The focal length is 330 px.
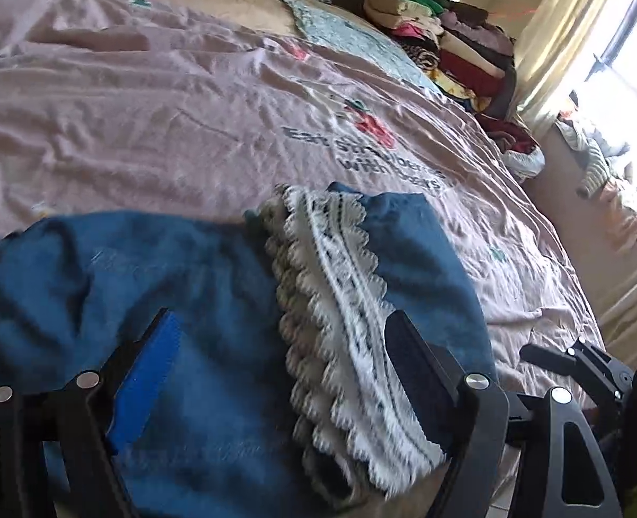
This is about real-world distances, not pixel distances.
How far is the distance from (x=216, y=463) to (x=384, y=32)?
192.5cm

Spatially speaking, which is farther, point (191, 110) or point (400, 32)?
point (400, 32)

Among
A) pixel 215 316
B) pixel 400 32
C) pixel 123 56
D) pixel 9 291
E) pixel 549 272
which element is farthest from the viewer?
pixel 400 32

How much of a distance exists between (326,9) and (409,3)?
1.716 ft

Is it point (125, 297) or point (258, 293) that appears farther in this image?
point (258, 293)

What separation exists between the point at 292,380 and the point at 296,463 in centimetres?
4.5

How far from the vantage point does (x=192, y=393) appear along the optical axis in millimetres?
132

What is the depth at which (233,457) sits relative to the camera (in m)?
0.128

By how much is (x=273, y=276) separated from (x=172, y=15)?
480 millimetres

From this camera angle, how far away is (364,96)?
0.476 m

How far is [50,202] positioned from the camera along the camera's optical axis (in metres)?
0.159

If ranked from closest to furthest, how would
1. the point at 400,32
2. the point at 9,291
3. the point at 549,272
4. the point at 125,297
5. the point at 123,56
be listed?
the point at 9,291 < the point at 125,297 < the point at 123,56 < the point at 549,272 < the point at 400,32

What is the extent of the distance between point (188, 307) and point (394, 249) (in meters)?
0.148

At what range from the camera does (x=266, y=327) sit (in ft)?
0.559

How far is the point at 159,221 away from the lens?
0.531ft

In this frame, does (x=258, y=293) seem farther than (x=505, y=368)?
No

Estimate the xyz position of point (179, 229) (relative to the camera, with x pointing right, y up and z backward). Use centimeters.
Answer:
(-7.7, 1.5, -16.8)

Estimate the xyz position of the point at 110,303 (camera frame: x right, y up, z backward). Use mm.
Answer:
(-93, -22, -124)

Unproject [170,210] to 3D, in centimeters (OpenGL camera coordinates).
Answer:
(-10.0, 3.2, -20.2)

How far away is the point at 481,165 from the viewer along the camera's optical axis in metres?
0.562

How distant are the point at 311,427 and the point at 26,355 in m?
0.135

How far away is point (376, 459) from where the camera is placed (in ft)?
0.488

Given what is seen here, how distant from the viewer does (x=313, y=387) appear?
6.32 inches
